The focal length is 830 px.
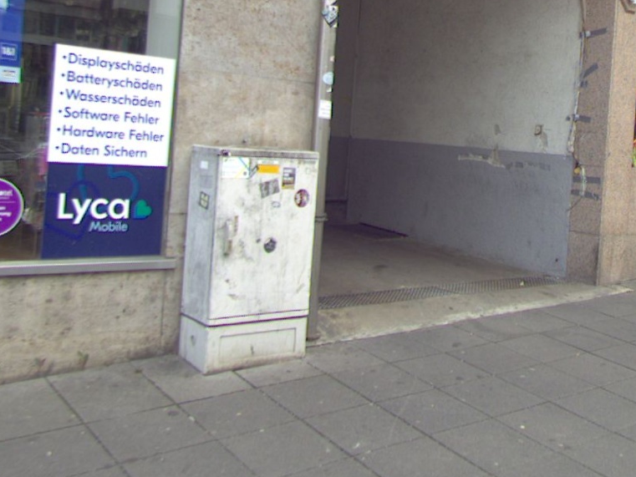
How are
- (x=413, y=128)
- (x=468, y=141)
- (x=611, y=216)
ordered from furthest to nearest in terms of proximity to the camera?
1. (x=413, y=128)
2. (x=468, y=141)
3. (x=611, y=216)

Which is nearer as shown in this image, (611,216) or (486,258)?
(611,216)

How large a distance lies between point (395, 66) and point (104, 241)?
5.03 m

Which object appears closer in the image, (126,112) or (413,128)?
(126,112)

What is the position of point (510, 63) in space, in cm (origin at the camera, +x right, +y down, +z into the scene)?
(174, -151, 727)

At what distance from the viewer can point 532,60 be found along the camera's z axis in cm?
703

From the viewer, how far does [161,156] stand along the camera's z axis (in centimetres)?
446

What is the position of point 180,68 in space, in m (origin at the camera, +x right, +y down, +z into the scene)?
(-0.71, -0.86, 4.38)

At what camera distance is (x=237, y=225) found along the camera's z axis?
14.0ft

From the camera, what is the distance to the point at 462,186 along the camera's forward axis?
7804 mm

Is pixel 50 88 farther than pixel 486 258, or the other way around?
pixel 486 258

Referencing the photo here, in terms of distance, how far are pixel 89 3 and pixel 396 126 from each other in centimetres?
337

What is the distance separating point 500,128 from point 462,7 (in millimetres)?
1259

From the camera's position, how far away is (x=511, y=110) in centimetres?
724

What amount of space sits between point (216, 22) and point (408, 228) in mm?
4441

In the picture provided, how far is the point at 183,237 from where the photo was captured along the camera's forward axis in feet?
14.8

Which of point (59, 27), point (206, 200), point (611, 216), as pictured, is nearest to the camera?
point (206, 200)

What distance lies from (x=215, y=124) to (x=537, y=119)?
353 cm

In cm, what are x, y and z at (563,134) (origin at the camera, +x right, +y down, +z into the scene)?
(208, -83, 678)

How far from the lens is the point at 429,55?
8184 mm

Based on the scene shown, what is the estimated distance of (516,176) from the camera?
23.7ft

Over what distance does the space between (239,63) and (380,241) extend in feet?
11.9

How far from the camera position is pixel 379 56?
349 inches
